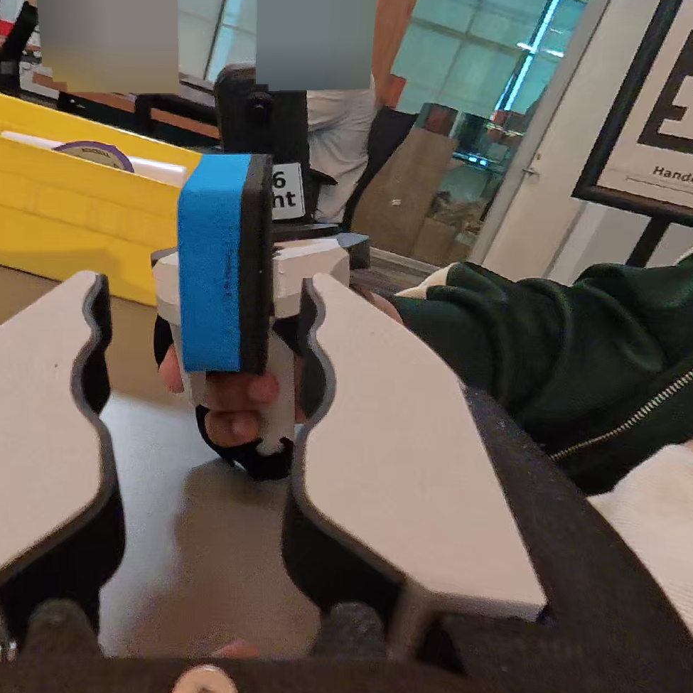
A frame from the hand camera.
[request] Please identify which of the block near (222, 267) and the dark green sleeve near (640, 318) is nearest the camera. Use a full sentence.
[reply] In the comparison between the block near (222, 267) and the dark green sleeve near (640, 318), the closer to the camera is the block.
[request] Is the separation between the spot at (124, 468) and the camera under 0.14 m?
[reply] nope
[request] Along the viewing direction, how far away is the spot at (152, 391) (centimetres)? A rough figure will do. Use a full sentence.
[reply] Seen from the camera, the spot at (152, 391) lies at a depth of 33 cm.
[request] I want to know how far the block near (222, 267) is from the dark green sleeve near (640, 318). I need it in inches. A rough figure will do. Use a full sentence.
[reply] From the block near (222, 267) to the dark green sleeve near (640, 318) it is 15 in.
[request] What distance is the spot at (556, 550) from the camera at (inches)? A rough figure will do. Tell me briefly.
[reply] The depth of the spot at (556, 550) is 3 in.
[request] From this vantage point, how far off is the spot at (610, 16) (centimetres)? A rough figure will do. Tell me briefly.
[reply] The depth of the spot at (610, 16) is 366 cm.
